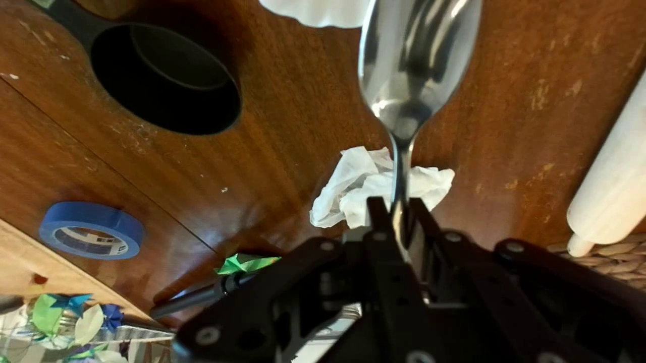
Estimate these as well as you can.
From this vantage point, how far off is the silver spoon at 417,55? Answer in a sentence.
The range from the camera to the silver spoon at 417,55 is 13.3 centimetres.
Which object lies further away from the lens, the surface at 597,94 or the surface at 177,346? Answer in a sentence.
As for the surface at 597,94 and the surface at 177,346, the farther away is the surface at 597,94.
What's the camera depth reading for the surface at 69,92? Answer in a sentence.
The z-distance from the camera to the surface at 69,92 is 28.9 centimetres.
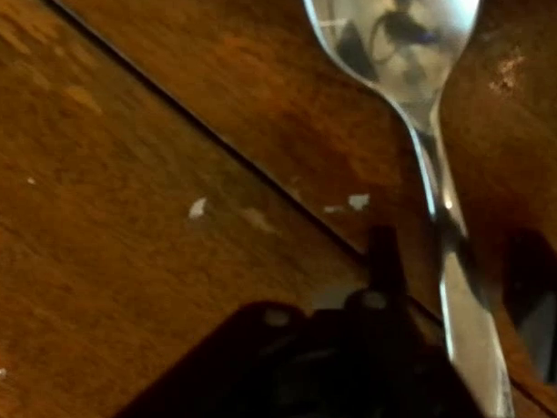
From this vantage point, how far off is the surface at 363,296? Answer in a sentence.
The range from the camera to the surface at 363,296 is 12.7 centimetres.
Which object lies further away from the lens, the surface at 133,346 or the surface at 250,14? Answer in a sentence.
As for the surface at 133,346 and the surface at 250,14, the farther away is the surface at 133,346.
What's the camera depth reading for the surface at 298,9? Answer in a sentence.
The z-distance from the camera to the surface at 298,9 is 15.4 centimetres.
